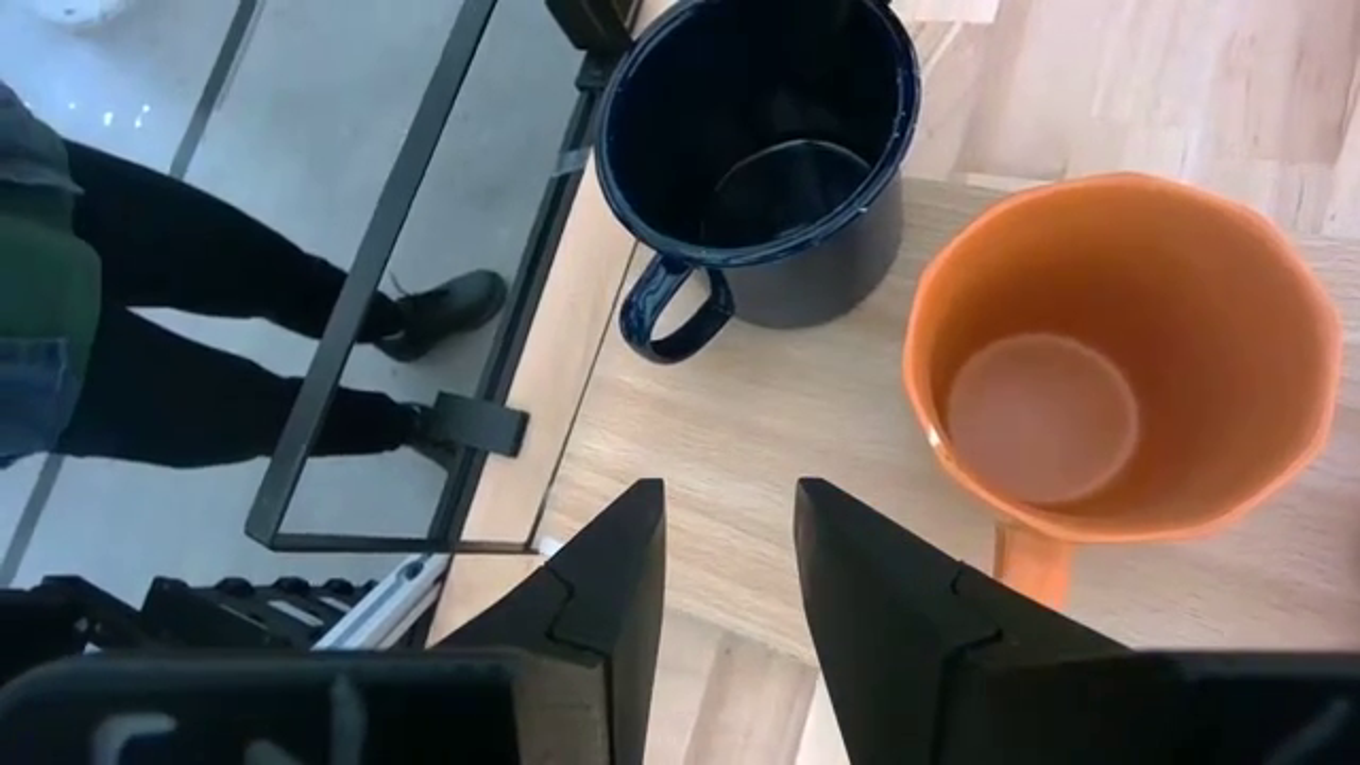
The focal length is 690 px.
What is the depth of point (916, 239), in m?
0.27
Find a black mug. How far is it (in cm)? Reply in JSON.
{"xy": [757, 147], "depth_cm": 28.0}
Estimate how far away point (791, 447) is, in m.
0.27
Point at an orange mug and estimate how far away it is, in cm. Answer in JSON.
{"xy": [1116, 364], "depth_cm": 22.8}
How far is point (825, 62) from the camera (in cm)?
23.8
